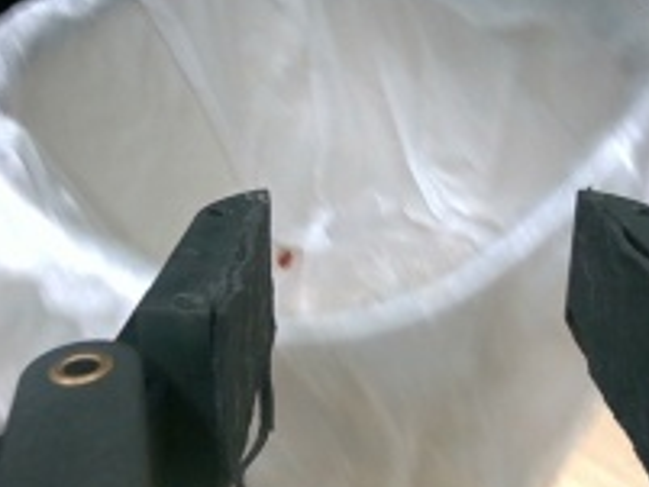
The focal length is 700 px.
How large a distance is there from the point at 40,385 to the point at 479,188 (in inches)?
11.24

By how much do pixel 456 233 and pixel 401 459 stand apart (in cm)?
18.0

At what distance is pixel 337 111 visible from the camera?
13.66 inches

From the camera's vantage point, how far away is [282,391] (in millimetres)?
153

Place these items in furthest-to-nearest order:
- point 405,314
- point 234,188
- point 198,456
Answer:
point 234,188
point 405,314
point 198,456

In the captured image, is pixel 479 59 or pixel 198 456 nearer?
pixel 198 456

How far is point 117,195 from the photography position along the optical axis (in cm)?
30.4

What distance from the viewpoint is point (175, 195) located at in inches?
12.99

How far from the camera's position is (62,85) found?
25.0 cm

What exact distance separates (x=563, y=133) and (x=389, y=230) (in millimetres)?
118

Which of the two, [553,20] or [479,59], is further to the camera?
[479,59]

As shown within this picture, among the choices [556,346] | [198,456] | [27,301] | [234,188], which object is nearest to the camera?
[198,456]

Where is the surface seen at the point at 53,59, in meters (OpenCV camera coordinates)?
(-0.093, -0.063, 0.241)

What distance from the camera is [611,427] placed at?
1.255 feet

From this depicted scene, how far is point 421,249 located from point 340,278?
4.8cm

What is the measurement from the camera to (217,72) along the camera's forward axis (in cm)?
30.6

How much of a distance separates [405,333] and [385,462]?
5.1 centimetres

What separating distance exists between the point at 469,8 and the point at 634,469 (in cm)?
25.7

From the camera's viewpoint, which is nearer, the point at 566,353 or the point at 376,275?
the point at 566,353

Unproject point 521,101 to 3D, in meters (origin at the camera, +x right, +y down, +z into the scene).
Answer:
(0.082, -0.059, 0.283)

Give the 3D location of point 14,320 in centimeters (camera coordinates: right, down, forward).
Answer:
(-7.6, 1.9, 17.9)

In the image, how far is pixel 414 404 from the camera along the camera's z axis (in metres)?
0.166

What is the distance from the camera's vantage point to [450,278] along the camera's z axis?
149 mm
